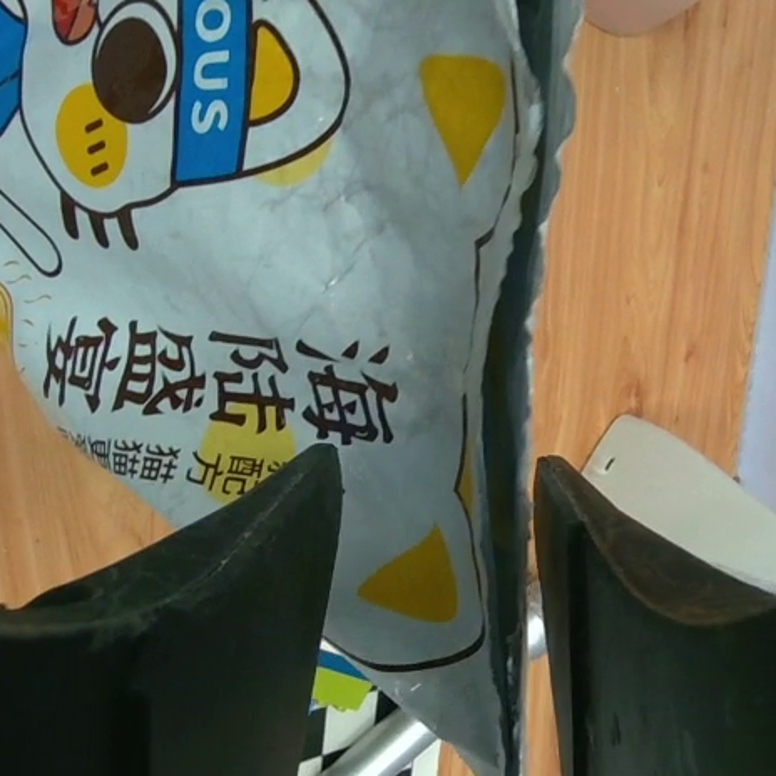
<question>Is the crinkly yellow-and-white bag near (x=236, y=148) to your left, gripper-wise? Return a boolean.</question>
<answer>True</answer>
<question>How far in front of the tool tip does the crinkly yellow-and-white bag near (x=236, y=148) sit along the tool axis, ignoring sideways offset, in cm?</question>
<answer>5.3</answer>
